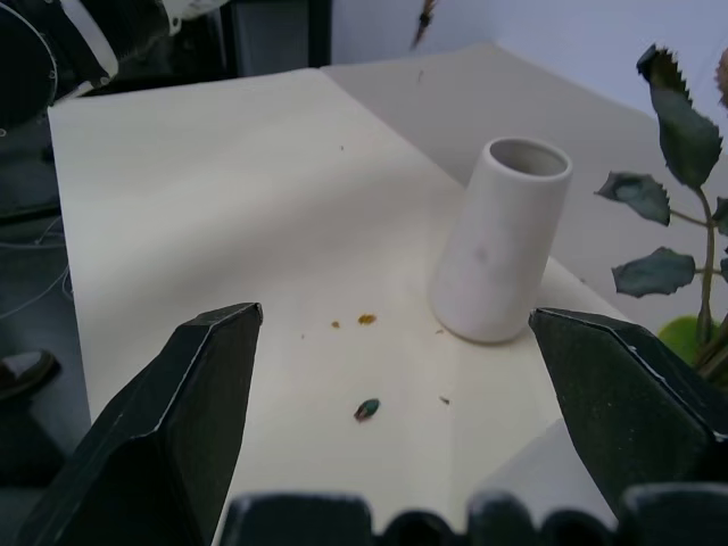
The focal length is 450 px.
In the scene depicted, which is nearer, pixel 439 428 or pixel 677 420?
pixel 677 420

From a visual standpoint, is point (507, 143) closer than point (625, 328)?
No

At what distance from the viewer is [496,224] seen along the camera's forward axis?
0.28 meters

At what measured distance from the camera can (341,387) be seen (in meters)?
0.31

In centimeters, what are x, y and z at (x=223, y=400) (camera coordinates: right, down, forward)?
(-2.3, 2.2, 7.7)

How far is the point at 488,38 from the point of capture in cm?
88.9

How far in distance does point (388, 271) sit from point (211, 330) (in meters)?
0.33

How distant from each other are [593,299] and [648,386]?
361 millimetres

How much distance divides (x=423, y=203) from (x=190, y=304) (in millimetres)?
258

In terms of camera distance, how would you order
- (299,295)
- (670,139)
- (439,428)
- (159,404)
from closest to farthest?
(159,404)
(670,139)
(439,428)
(299,295)

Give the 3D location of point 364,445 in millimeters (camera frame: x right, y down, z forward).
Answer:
(3, 109, 281)

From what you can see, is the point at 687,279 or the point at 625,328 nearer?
the point at 625,328

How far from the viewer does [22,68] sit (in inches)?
8.72

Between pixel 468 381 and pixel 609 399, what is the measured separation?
0.840 feet

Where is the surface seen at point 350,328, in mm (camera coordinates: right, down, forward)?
(-6, 44, 351)

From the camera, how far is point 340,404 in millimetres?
301

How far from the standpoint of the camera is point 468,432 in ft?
0.96

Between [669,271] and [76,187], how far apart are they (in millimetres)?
514

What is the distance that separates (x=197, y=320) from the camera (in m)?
0.08

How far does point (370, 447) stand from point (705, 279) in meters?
0.20

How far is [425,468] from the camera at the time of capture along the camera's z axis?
274 mm

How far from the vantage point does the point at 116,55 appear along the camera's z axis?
0.26 meters

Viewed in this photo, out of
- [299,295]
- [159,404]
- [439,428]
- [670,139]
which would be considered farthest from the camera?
[299,295]
